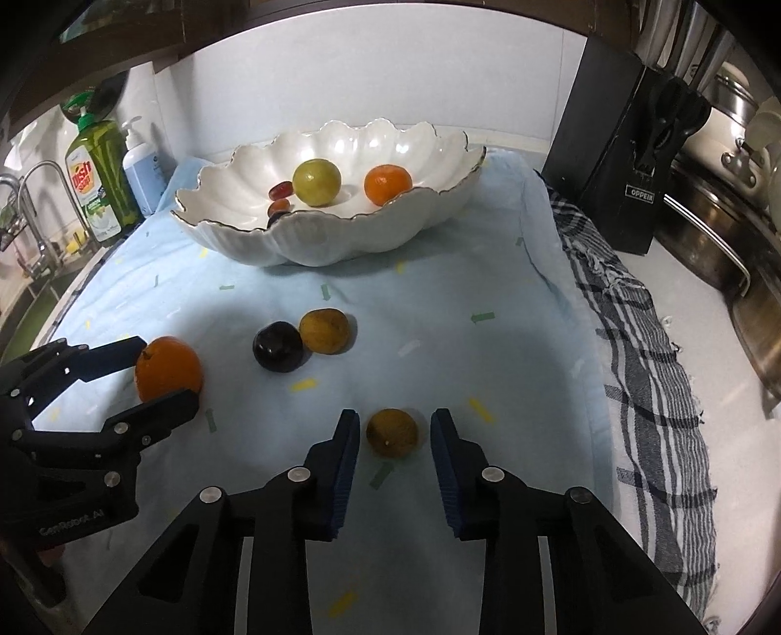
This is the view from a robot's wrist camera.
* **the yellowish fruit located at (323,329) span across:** 2.6 centimetres
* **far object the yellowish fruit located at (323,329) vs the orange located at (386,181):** the orange
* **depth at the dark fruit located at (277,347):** 14.8 centimetres
